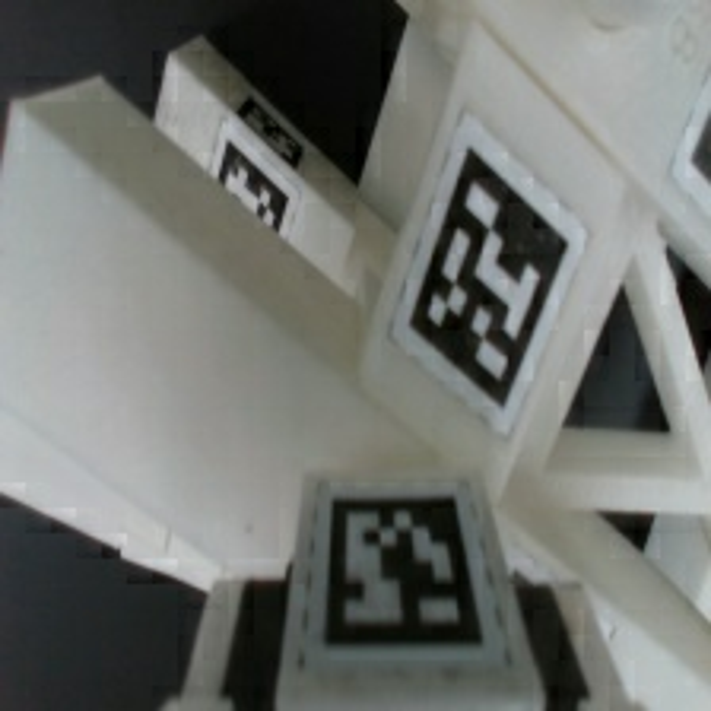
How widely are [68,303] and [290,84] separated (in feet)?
0.336

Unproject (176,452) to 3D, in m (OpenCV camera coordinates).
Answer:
(-0.037, 0.011, 0.100)

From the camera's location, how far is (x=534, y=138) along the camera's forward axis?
3.54 inches

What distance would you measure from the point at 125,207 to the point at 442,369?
6.2 cm

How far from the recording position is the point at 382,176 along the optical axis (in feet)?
0.598

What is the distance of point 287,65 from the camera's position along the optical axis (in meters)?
0.178

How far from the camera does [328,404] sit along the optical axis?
9.9 cm

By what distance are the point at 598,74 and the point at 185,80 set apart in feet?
0.403

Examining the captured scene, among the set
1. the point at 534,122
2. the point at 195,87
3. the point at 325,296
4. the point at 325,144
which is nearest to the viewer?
the point at 534,122

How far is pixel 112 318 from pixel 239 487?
0.030m

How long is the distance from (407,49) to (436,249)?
9.2cm

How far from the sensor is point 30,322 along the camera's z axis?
0.094m

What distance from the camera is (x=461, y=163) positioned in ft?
0.300

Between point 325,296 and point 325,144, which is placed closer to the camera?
point 325,296

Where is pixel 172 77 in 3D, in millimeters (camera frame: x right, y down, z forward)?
(-59, -48, 159)

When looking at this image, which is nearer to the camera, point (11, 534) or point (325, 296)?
point (325, 296)

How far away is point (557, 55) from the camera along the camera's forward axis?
0.286ft

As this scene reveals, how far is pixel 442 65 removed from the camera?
0.175 meters

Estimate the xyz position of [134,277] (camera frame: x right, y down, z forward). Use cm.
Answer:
(-4.2, -0.8, 9.4)

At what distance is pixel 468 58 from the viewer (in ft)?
0.288

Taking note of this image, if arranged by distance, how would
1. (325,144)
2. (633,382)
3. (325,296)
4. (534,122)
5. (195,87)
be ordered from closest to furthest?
(534,122) < (325,296) < (195,87) < (325,144) < (633,382)

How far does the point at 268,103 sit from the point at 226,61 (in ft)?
0.053

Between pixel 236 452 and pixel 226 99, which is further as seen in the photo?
pixel 226 99
